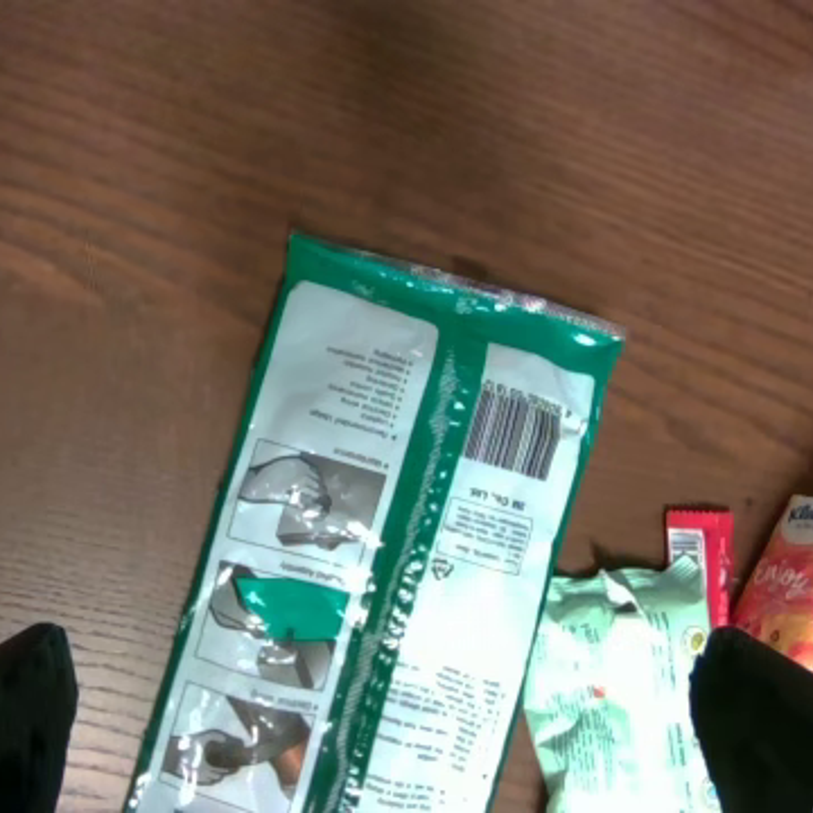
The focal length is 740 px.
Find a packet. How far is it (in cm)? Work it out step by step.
Position in the image: (396, 563)
Endpoints: (213, 521), (541, 613)
Size in the image = sqrt((541 - 213)**2 + (613 - 521)**2) = 341 px
Physical size ~ 13.3 cm
Depth = focal length * physical size / size in the image = 740 * 13.3 / 341 = 28.9 cm
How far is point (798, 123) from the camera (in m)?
0.348
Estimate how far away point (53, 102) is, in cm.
28.0
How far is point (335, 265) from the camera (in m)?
0.290
